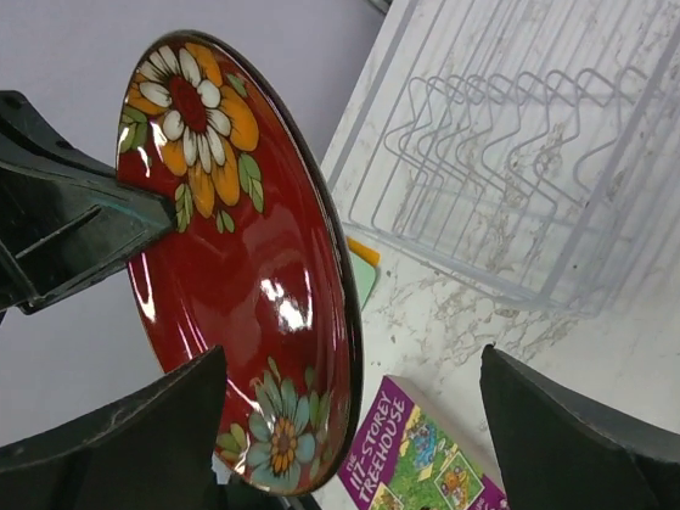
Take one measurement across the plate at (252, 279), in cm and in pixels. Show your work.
True span ~ 14.8 cm
Edge pixels: (168, 36), (308, 491)
Span in pixels = sqrt((308 - 168)**2 + (491 - 36)**2) = 476 px
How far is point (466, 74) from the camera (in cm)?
57.3
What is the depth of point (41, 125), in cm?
23.2
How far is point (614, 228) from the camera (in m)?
0.376
